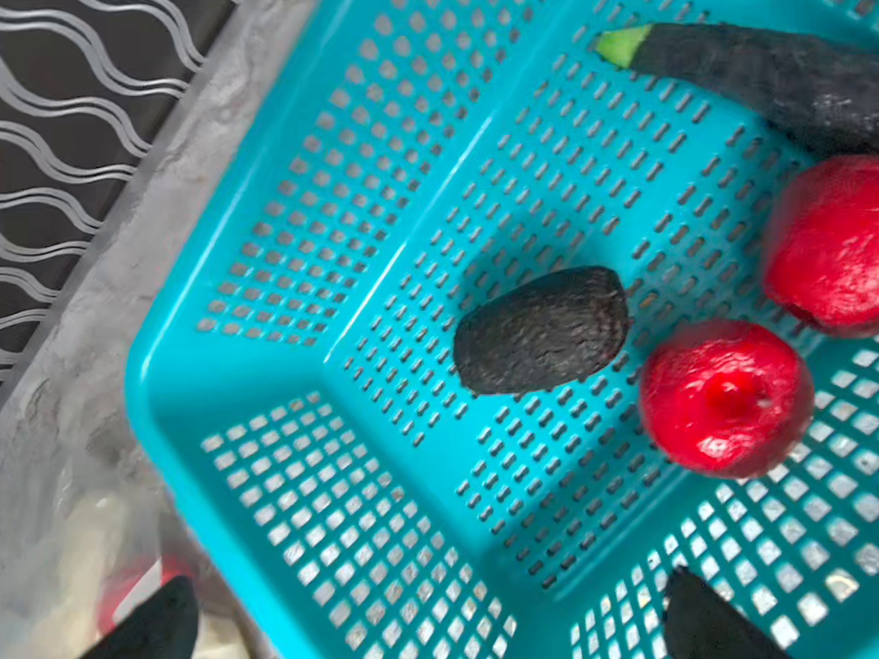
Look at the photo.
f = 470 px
(1) Along the gripper's pointing direction, how far is the fingertip plane from the dark avocado at (543, 339)? Tell me briefly.
Solution: About 12.0 cm, forward only.
(2) Gripper needs to face the dark eggplant at (844, 104). What's the shift across and up/down? Tell me briefly.
Solution: Jog 15.9 cm to the right and 7.9 cm up.
(3) Can you tell me how I should move the hand, sideways, vertically and forward or back, to get to the teal basket at (234, 272)? Reply in plain English.
Solution: 8.8 cm to the left, 1.3 cm up and 14.3 cm forward in the gripper frame.
(4) How far ahead of the fingertips, in the direction they point, is the dark eggplant at (844, 104)? Tell me briefly.
Solution: 13.4 cm more.
(5) In the photo, does the dark avocado at (543, 339) appear to the left of the hand?
Solution: no
